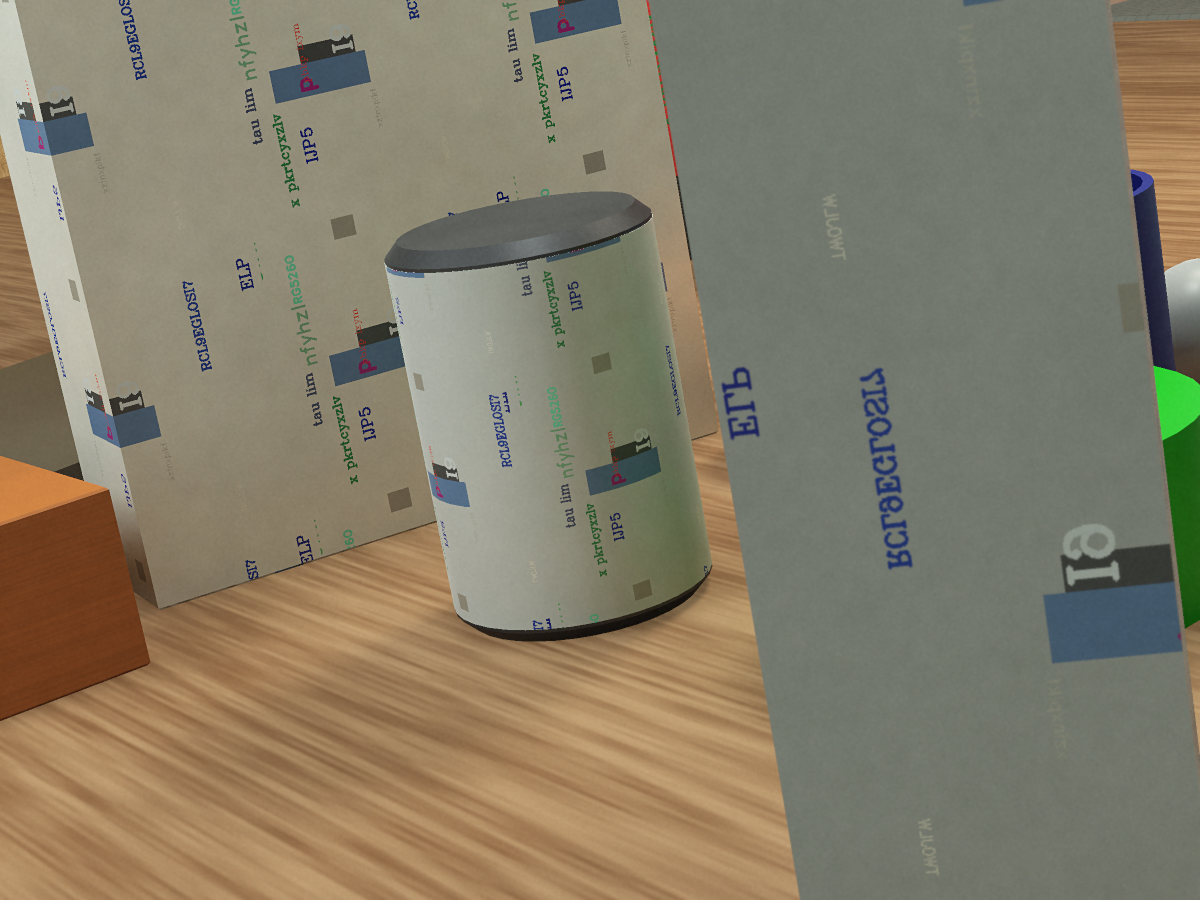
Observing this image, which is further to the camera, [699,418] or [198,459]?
[699,418]

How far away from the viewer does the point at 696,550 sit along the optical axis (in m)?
0.67

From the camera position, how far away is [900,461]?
30.7 cm

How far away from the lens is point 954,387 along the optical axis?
30.3 centimetres

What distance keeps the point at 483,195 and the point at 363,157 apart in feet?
0.14

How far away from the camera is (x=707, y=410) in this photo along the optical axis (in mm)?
830

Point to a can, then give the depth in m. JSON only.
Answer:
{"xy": [551, 414], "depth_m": 0.637}

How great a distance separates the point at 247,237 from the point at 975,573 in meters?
0.47

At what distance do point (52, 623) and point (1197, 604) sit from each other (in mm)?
312

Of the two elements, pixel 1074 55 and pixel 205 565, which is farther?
pixel 205 565

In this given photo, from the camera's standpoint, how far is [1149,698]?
0.31m

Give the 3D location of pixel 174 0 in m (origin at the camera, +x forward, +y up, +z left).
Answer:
(0.722, 0.133, 0.126)

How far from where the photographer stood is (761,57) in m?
0.30

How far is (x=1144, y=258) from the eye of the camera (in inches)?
26.81

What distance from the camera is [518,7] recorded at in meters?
0.77

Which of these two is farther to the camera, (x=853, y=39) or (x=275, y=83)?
(x=275, y=83)

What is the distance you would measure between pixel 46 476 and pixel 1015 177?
470 millimetres

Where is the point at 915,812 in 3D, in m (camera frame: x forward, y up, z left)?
(0.321, -0.048, -0.042)
